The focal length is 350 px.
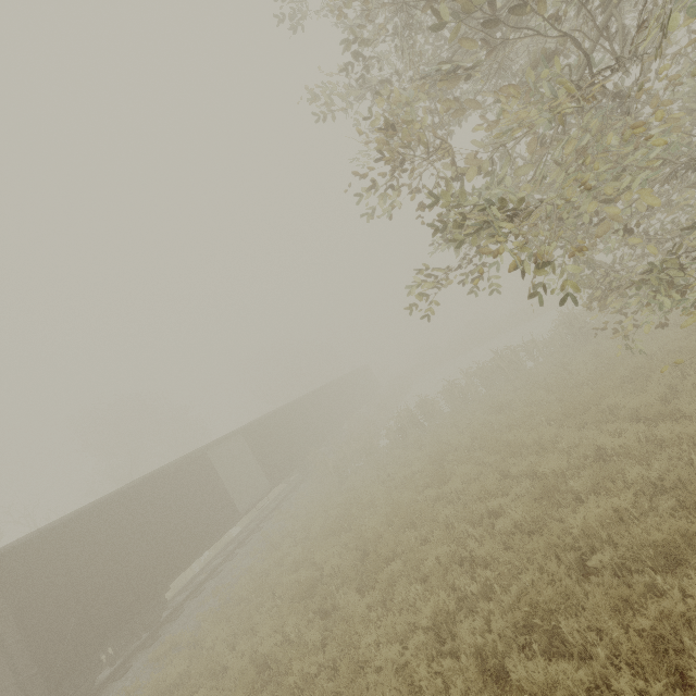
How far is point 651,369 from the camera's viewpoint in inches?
372

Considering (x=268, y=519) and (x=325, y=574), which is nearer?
(x=325, y=574)

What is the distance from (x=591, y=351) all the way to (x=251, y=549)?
1642cm

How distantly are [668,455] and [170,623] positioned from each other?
15.3 metres

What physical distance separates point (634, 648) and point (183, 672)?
33.9ft

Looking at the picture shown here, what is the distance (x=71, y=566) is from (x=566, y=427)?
48.1ft

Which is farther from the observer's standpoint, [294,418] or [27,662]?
[294,418]

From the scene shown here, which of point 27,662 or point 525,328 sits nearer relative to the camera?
point 27,662

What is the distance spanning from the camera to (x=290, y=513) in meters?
16.6

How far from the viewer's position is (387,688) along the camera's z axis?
4.85 metres

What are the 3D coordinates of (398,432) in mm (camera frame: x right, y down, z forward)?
(2681, 4469, 18453)

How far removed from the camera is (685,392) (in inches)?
313

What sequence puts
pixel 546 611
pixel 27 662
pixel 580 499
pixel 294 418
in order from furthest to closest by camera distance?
1. pixel 294 418
2. pixel 27 662
3. pixel 580 499
4. pixel 546 611

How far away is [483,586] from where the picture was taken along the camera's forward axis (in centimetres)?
615

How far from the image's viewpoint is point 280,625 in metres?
8.45

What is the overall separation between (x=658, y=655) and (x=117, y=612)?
13.2 meters

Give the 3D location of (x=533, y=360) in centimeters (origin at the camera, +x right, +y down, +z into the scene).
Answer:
(992, 67, 1861)

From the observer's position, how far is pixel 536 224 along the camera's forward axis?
4180mm

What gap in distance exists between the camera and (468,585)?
6.19 meters

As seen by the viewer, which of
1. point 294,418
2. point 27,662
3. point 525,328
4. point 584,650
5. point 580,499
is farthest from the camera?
point 525,328
